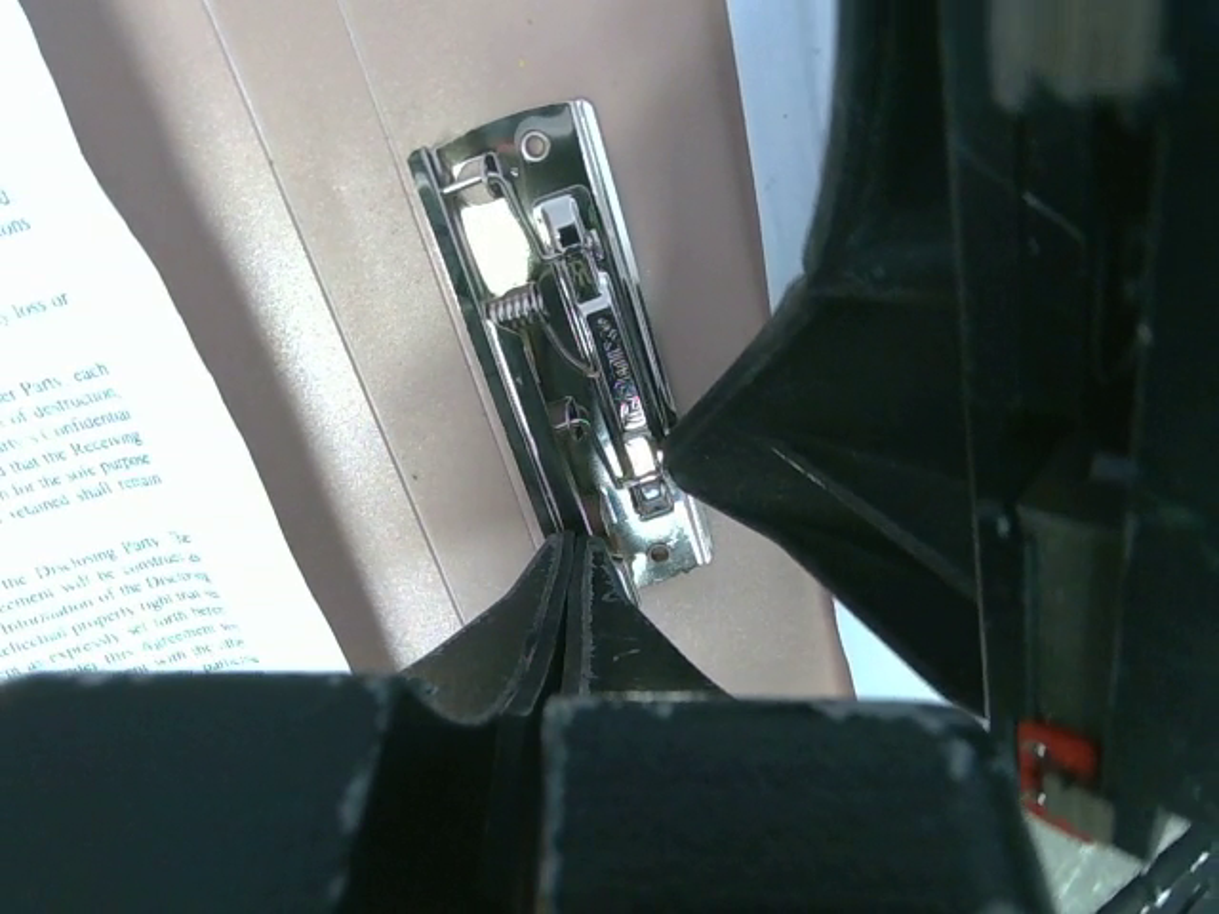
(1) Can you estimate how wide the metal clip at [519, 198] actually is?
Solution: I'd say 3.2cm.
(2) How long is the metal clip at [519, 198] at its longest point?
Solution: 9.5cm or so.
